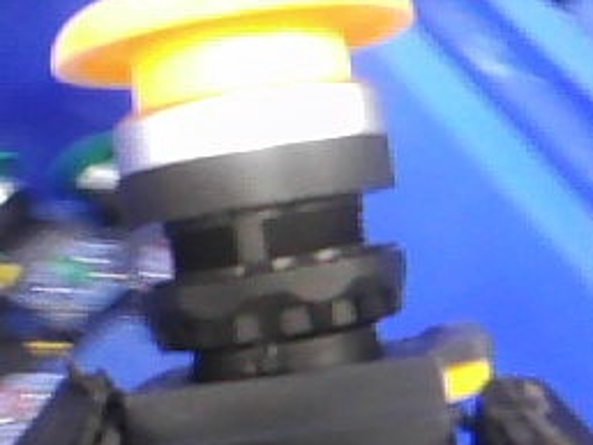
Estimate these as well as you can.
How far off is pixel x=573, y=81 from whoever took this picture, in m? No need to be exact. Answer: The depth is 0.33 m.
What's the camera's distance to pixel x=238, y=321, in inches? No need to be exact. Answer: I'd estimate 4 in.
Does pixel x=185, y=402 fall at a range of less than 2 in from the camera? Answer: No
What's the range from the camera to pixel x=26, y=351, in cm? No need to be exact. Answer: Roughly 39 cm from the viewpoint.
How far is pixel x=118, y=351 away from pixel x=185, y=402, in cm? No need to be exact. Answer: Straight line: 33 cm.
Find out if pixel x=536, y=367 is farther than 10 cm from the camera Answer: Yes
